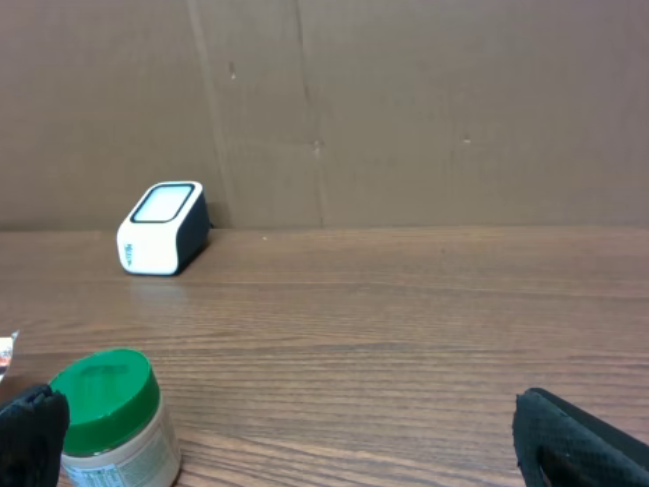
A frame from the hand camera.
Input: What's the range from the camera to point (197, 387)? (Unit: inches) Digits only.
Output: 15.0
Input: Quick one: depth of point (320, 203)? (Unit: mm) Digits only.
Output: 651
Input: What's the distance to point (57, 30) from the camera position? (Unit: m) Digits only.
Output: 0.631
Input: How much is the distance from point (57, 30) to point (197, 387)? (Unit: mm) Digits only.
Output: 573
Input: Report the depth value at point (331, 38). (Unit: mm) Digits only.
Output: 551
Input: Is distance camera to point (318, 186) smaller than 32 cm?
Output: No
